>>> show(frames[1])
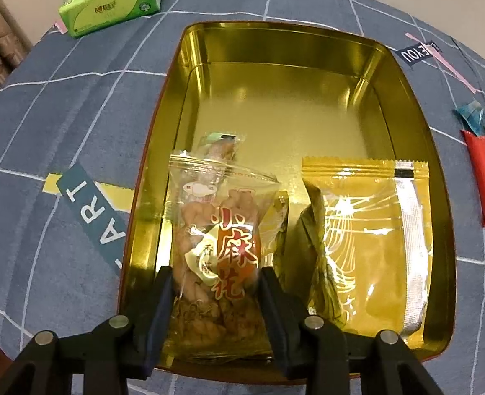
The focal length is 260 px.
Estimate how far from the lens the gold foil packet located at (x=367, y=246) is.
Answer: 10.3 centimetres
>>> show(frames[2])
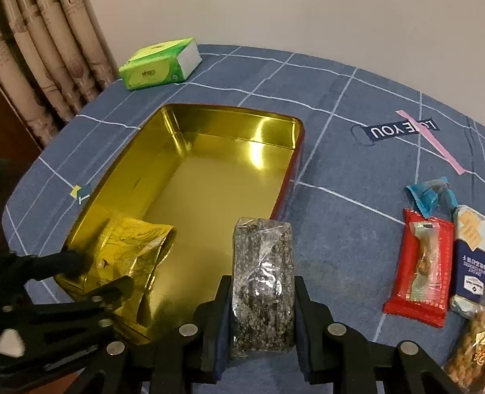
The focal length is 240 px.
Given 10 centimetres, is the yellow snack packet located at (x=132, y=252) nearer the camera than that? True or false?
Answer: false
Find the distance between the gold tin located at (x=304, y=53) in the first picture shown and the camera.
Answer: 20.0 centimetres
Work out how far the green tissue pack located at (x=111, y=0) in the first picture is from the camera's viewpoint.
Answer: 22.6 centimetres
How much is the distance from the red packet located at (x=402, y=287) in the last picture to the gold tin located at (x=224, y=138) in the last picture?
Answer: 25.0 centimetres
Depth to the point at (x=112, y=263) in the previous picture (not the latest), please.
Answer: 15.1 centimetres
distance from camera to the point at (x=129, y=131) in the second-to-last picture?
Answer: 18.9 centimetres
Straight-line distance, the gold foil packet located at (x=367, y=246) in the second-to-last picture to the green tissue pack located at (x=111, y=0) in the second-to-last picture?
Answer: 37.1 centimetres
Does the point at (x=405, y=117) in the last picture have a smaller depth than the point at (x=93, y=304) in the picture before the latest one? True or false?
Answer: false
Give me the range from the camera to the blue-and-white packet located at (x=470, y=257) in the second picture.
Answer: 15.3 centimetres
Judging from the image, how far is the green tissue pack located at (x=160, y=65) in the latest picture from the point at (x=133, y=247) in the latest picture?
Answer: 32.8 centimetres
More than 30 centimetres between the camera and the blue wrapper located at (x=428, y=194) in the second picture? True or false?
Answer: false
